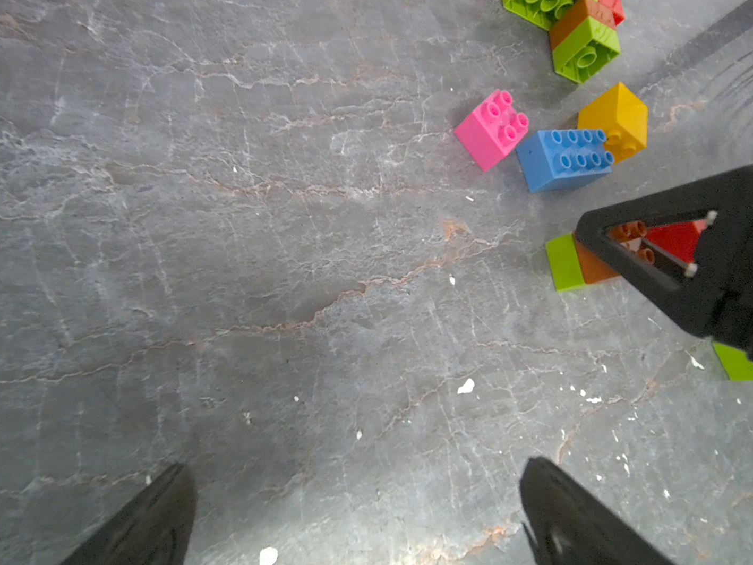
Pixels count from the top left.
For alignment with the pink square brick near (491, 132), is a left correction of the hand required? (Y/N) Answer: N
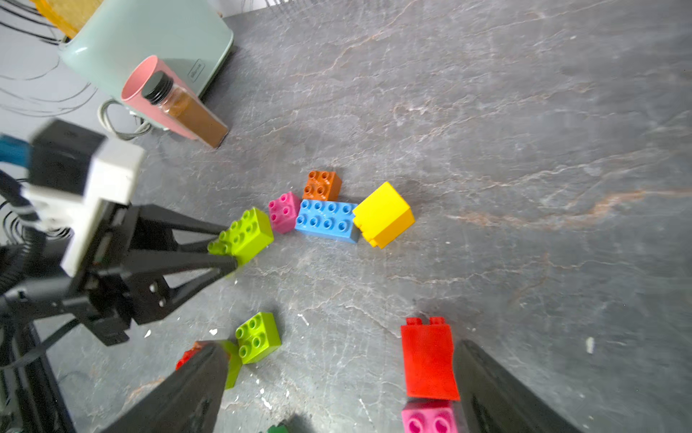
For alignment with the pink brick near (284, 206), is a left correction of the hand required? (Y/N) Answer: Y
